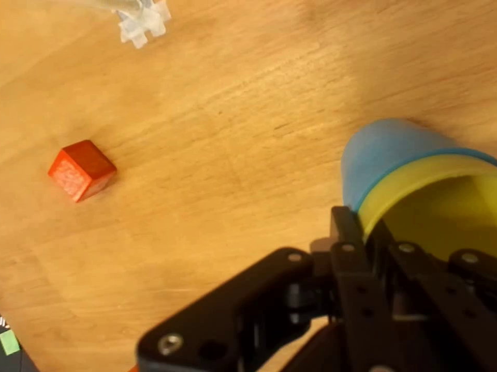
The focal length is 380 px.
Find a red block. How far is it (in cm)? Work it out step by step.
Position in the image: (81, 171)
Edge pixels: (63, 188), (100, 151)
Size in the image = sqrt((100 - 63)^2 + (188 - 151)^2) = 52 px
True size: about 4.3 cm
Depth = focal length * true size / size in the image = 380 * 4.3 / 52 = 31.4 cm
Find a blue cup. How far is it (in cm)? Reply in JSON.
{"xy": [392, 142], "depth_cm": 18.0}
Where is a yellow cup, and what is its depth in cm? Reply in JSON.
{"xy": [451, 203], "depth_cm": 18.8}
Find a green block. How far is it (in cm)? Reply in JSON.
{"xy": [10, 350], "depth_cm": 131.2}
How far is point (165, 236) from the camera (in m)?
0.347
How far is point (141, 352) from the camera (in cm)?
8.0
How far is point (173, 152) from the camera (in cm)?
30.7
